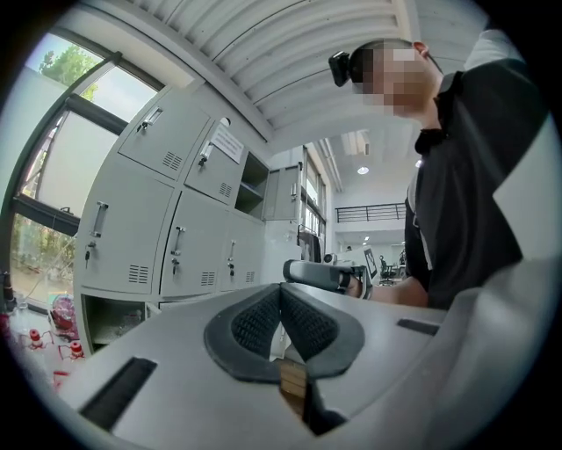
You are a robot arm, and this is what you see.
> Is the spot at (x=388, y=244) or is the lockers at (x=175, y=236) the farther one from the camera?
the spot at (x=388, y=244)
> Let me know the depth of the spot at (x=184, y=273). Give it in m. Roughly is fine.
~0.45 m
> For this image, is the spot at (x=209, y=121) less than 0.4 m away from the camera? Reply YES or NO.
NO
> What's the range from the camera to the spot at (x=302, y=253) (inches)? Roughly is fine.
~93 in
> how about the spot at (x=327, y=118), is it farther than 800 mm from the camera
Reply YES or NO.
YES
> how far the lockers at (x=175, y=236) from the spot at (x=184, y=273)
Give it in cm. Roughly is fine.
~16 cm
